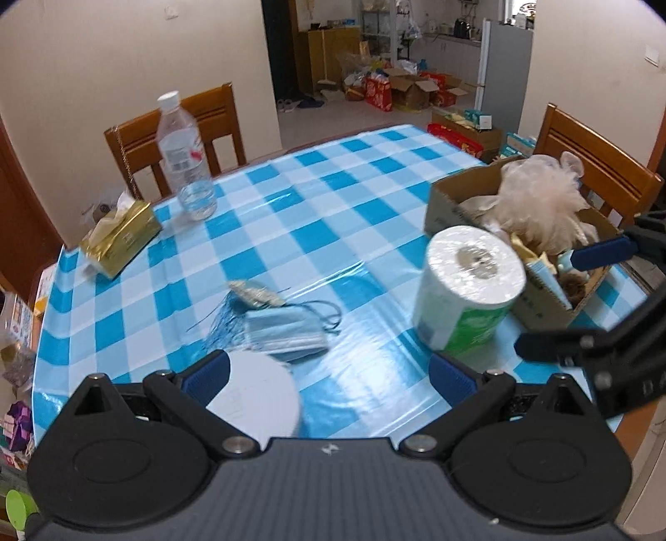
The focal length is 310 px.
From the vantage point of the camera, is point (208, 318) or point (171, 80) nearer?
point (208, 318)

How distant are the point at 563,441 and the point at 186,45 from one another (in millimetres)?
2147

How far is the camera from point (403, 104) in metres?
2.856

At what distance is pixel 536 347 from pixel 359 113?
3223 millimetres

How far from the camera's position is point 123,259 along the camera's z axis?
42.7cm

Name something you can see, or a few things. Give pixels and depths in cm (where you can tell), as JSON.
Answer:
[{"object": "water bottle", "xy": [183, 162]}, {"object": "cardboard box", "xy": [452, 207], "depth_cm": 37.0}, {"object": "white-lidded jar", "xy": [254, 400], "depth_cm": 22.5}, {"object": "beige mesh bath pouf", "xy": [541, 203]}, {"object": "gold tissue pack", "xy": [121, 234], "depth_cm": 41.4}, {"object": "wrapped paper roll", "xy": [468, 291], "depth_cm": 24.6}]

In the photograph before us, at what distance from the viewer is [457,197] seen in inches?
17.02

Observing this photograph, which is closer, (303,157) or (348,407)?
(348,407)

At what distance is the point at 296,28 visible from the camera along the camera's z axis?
9.511 ft

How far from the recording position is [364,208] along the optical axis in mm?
491

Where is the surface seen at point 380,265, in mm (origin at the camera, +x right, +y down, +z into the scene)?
(66, -19, 406)

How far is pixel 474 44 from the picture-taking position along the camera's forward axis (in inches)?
118.49

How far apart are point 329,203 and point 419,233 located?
0.157 metres

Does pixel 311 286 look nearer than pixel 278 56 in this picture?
Yes

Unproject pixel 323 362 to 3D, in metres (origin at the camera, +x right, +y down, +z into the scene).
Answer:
(-0.007, 0.088, 0.320)

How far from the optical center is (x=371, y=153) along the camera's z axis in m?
0.618

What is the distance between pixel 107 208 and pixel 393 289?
195.6 cm

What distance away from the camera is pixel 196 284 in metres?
0.403
